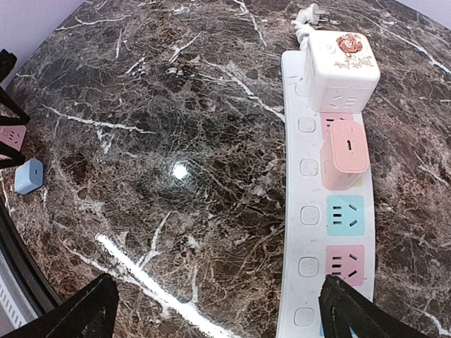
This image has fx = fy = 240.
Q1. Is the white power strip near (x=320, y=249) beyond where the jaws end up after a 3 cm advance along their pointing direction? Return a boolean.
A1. true

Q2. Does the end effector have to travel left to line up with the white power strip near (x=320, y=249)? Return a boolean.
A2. false

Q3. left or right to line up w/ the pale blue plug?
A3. left

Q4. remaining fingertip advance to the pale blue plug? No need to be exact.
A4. about 17 cm

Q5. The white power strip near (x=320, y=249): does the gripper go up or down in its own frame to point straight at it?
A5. down

